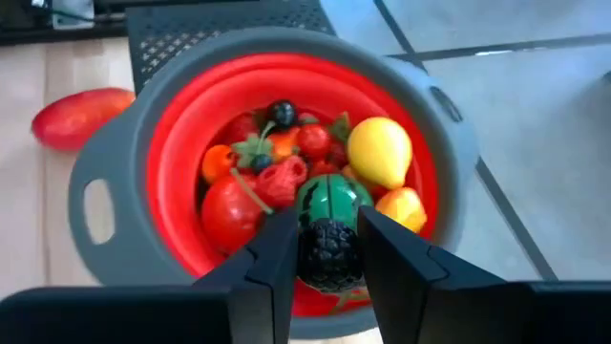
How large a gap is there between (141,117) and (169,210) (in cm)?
5.4

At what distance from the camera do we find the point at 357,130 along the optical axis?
0.712 ft

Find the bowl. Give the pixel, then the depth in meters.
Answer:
[124, 172], 0.154 meters

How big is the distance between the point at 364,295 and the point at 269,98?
159mm

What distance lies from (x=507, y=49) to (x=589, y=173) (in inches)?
36.26

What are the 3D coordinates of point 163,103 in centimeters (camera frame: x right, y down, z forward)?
(-8.4, -4.0, 18.5)

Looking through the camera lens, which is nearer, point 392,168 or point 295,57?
point 392,168

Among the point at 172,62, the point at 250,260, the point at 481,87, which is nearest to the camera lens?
the point at 250,260

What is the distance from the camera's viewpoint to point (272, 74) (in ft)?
0.776

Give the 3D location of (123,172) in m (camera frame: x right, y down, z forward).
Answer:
(-0.089, 0.001, 0.154)

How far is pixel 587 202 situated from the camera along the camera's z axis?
5.108 ft

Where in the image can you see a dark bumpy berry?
(328, 257)

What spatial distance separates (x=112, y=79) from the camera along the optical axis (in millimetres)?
426

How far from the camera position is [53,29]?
0.427m

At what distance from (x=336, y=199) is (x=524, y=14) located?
2.865 m

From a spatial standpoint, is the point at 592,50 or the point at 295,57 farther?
the point at 592,50

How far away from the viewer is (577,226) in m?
1.475

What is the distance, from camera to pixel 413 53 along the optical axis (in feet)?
6.037

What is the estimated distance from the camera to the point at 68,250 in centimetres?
32.2
